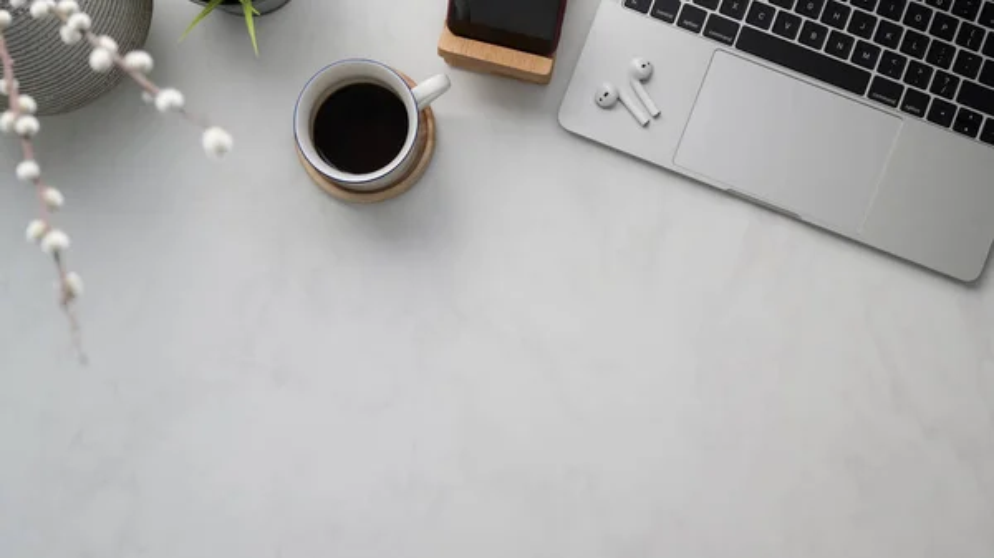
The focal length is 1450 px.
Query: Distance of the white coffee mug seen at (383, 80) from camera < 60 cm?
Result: no
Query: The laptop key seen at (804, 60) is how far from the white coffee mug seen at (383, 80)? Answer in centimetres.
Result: 28.6 cm
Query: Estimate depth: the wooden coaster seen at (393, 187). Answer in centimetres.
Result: 97.8 cm
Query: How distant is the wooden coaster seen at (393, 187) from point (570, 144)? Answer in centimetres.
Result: 12.6 cm
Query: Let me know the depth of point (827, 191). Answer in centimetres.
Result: 98.9 cm
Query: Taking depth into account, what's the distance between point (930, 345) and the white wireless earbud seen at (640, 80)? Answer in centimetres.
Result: 27.4 cm
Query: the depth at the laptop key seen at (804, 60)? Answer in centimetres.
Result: 98.6 cm
